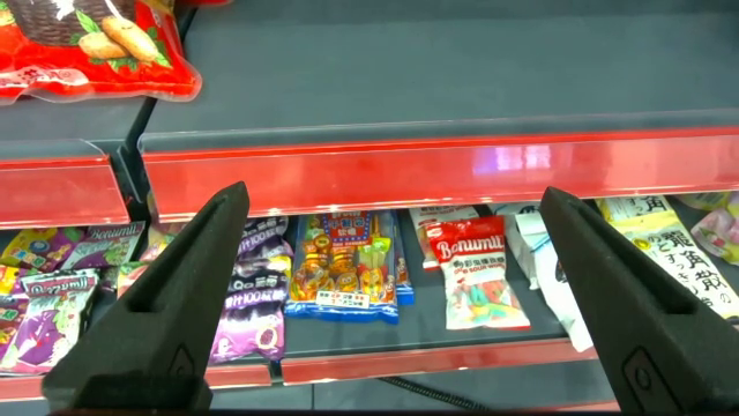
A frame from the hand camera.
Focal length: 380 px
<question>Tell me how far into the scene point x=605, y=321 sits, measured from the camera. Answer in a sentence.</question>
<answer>The range from the camera to point x=605, y=321 is 0.091 m.</answer>
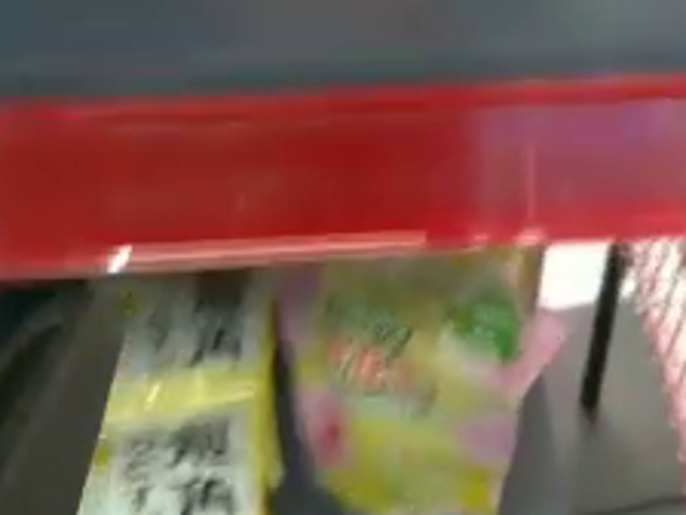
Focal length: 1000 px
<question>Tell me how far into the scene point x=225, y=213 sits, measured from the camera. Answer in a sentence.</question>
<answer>The range from the camera to point x=225, y=213 is 0.250 m.</answer>
